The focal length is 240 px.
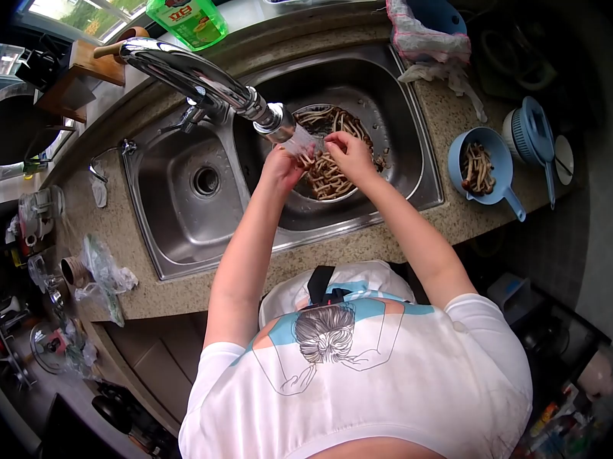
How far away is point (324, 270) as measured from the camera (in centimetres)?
42.7

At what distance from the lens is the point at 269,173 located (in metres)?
0.406

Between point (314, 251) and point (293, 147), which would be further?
point (314, 251)

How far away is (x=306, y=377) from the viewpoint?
19.7 cm

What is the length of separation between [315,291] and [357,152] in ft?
0.809

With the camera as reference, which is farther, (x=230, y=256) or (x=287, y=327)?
(x=230, y=256)

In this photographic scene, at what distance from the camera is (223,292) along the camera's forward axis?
32.4cm

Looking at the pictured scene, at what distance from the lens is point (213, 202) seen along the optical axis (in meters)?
0.695

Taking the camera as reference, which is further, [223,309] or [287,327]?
[223,309]

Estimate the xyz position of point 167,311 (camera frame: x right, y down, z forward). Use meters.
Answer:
(-0.406, 0.241, 0.575)

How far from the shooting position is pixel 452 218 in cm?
48.5

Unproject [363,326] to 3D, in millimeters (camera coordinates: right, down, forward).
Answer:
(58, 99, 222)

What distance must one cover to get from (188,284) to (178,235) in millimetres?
211

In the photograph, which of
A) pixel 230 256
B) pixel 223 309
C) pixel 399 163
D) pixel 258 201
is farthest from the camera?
pixel 399 163

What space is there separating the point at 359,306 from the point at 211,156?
24.40 inches

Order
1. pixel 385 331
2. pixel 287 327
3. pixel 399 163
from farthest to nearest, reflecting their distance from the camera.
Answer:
pixel 399 163 > pixel 287 327 > pixel 385 331

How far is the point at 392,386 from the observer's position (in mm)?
165

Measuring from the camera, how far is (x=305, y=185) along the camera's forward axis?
59.3 centimetres

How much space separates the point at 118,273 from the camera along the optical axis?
501 millimetres

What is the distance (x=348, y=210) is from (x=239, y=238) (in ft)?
1.205

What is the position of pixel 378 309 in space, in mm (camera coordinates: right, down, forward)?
(77, 87, 238)

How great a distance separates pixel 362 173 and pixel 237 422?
0.389 m

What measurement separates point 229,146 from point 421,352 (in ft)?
1.738
